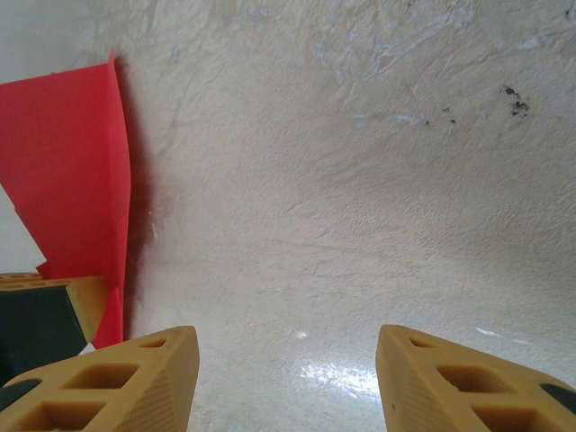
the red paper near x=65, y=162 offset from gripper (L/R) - 13.6 centimetres to the left
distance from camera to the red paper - 21.3 centimetres
